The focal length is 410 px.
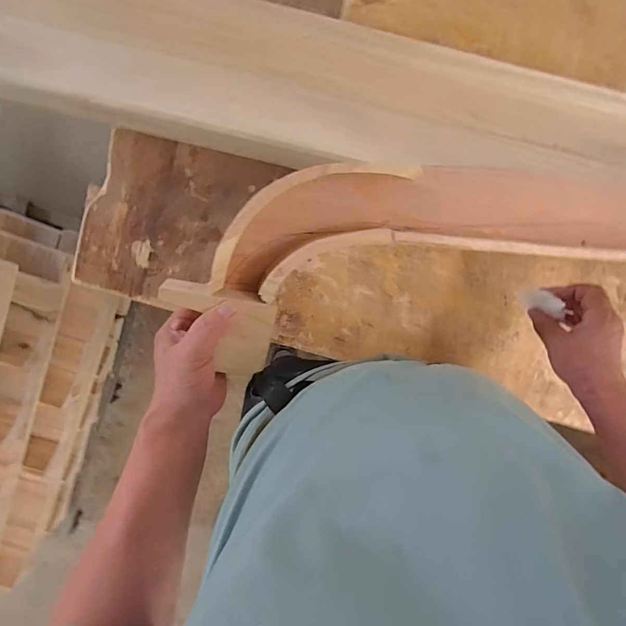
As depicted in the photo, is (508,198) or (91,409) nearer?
(508,198)

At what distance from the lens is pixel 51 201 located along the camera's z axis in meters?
1.200

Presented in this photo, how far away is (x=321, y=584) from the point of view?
6.75 inches

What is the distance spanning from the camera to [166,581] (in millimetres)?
330

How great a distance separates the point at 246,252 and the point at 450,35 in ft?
1.425

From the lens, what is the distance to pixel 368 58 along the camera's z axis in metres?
0.513

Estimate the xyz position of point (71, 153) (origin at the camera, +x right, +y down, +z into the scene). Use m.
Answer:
(-0.702, -0.460, 1.210)

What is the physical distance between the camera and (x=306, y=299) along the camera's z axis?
592 mm

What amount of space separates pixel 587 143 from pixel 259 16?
0.437m

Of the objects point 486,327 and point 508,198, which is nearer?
point 508,198

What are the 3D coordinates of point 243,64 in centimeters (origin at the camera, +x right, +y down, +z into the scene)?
(-8.2, -29.0, 49.5)

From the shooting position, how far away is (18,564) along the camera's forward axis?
100.9 cm

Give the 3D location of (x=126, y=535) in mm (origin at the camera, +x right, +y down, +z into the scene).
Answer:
(-153, 184, 323)

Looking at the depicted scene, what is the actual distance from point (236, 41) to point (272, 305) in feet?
1.096

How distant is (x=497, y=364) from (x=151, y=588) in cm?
51.7

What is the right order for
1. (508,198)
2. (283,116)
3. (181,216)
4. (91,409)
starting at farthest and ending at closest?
(91,409) > (181,216) > (283,116) > (508,198)

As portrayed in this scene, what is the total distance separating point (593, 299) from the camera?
465 mm

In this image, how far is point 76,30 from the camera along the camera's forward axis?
1.605ft

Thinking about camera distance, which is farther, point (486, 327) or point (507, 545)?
point (486, 327)

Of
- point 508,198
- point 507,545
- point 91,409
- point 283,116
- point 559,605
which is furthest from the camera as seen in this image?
point 91,409

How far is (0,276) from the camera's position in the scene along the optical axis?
0.722 metres

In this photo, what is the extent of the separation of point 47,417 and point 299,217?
901 millimetres

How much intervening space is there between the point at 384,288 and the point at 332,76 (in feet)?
0.904
